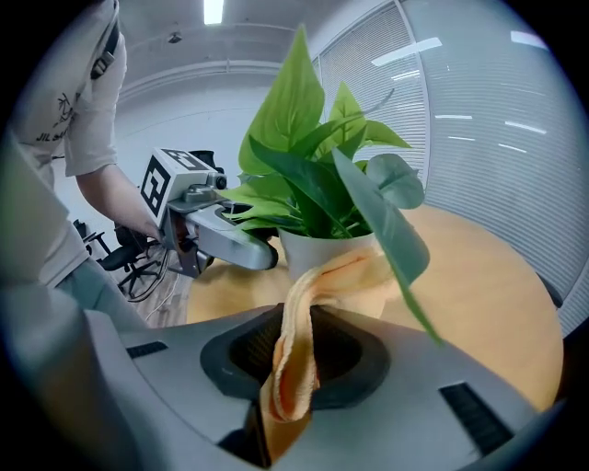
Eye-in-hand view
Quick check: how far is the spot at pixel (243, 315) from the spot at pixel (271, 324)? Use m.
Close to 0.021 m.
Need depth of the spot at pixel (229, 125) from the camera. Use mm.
1875 mm.
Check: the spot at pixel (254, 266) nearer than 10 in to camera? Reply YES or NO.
YES
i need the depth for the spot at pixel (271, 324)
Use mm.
Depth: 87 mm.
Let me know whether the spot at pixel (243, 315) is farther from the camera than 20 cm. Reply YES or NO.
NO
